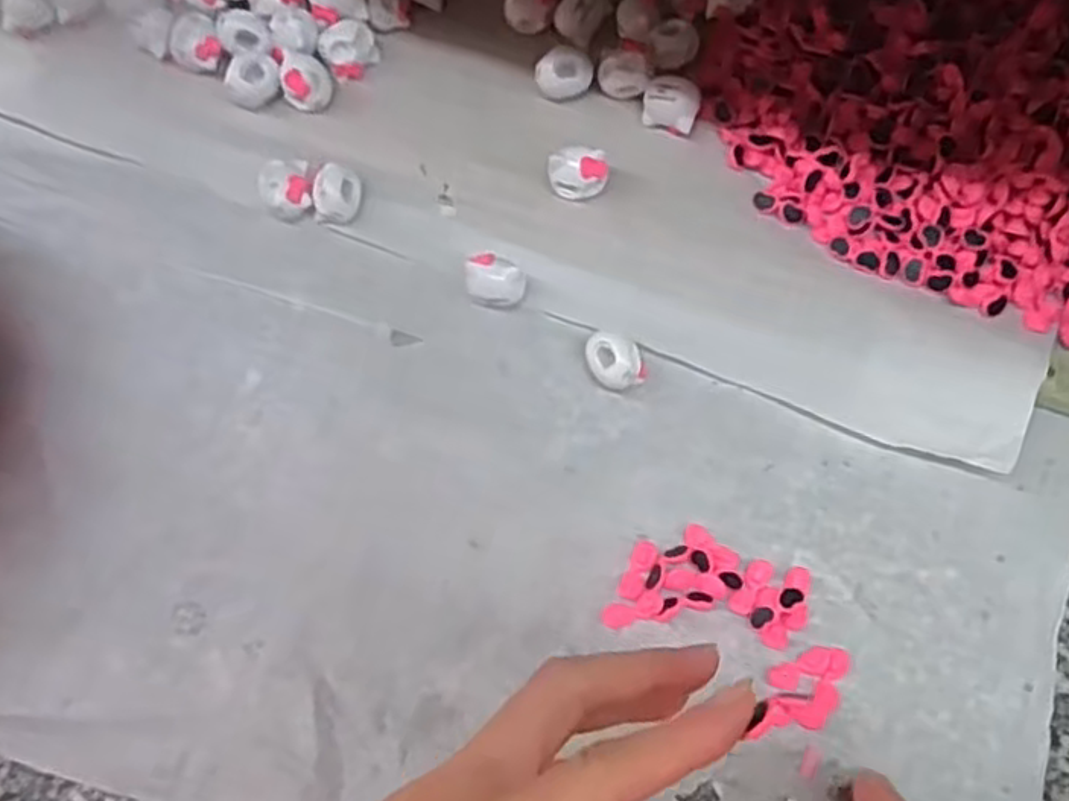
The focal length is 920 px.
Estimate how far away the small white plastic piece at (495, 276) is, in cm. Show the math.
Endpoints: (464, 280), (527, 280)
True span ≈ 2.7 cm
Apparent span = 527 - 464 = 63 px
Depth = focal length × true span / apparent span = 920 × 2.7 / 63 = 39.4 cm
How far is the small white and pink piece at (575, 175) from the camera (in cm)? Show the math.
Endpoints: (546, 175), (610, 175)
True span ≈ 2.8 cm
Apparent span = 610 - 546 = 64 px
Depth = focal length × true span / apparent span = 920 × 2.8 / 64 = 40.2 cm
